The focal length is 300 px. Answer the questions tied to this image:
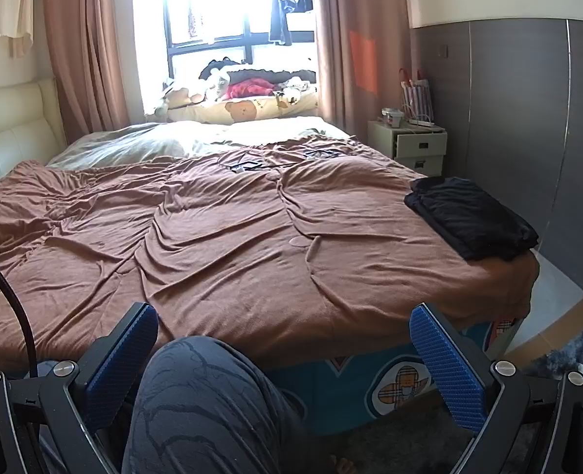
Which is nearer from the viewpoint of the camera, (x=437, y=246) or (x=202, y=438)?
(x=202, y=438)

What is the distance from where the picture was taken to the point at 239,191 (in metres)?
0.665

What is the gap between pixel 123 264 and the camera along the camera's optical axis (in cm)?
47.1

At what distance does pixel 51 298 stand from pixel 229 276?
1.096 feet

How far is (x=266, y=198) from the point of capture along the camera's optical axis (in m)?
0.634

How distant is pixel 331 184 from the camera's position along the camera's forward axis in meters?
0.663

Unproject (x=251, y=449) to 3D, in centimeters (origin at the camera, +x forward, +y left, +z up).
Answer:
(20.2, 3.1, -17.4)

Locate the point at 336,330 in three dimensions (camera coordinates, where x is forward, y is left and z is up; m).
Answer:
(0.349, -0.053, -0.112)

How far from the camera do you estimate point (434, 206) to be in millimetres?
500

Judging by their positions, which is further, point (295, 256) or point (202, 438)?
point (295, 256)

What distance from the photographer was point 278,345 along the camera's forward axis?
341mm

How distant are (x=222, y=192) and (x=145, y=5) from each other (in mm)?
1807

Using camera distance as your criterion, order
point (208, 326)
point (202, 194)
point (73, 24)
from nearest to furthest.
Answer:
1. point (208, 326)
2. point (202, 194)
3. point (73, 24)

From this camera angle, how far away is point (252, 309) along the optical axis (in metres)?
0.364

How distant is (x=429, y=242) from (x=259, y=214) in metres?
0.312

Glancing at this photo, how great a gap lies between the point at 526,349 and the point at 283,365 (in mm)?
815

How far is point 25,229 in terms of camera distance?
2.007 ft

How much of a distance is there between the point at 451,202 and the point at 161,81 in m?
2.041

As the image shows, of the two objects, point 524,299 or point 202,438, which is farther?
point 524,299

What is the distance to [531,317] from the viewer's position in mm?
787

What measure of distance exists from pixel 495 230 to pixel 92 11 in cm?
232.6

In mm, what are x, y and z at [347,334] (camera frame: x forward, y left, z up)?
(351, -67, -118)

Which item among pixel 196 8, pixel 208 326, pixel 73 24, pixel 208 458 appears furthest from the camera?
pixel 196 8
